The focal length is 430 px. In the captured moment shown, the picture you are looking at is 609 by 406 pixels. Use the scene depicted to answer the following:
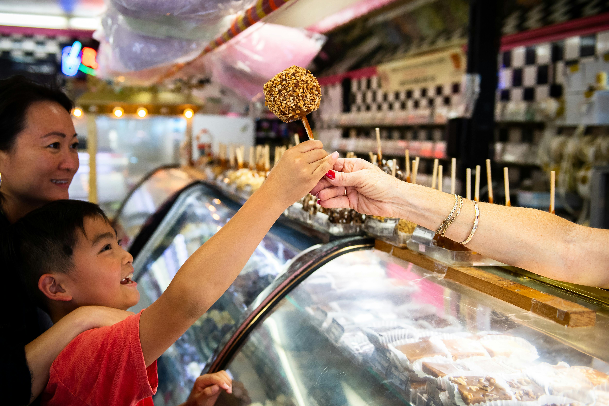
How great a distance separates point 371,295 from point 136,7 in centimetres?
174

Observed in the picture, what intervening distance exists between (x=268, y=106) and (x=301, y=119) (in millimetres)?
97

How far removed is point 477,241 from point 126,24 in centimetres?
228

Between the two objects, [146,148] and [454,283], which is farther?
[146,148]

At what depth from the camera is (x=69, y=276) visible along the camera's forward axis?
118cm

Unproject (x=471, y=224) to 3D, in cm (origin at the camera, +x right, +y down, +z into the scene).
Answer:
(48, 6, 123)

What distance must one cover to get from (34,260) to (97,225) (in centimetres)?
18

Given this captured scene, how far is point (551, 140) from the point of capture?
4285 mm

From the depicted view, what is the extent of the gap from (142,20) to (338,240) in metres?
1.62

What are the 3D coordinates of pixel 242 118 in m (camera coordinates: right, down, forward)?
(-1.34, -1.85, 9.27)

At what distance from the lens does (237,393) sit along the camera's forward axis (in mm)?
1461

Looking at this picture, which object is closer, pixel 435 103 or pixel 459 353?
pixel 459 353

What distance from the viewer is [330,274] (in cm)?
162

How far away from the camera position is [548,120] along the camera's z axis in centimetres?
435

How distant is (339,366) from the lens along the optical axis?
1.29 m

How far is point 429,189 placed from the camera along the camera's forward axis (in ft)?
4.21

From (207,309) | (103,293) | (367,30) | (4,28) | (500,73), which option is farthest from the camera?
(4,28)

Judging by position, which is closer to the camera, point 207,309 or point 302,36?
point 207,309

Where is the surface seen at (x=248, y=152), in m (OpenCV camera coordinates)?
(-0.78, -0.70, 5.94)

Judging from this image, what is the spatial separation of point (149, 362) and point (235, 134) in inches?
336

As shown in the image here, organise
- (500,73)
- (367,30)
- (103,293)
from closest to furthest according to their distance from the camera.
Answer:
(103,293)
(500,73)
(367,30)

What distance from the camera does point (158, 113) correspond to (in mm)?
4797

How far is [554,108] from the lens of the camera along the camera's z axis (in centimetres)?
430
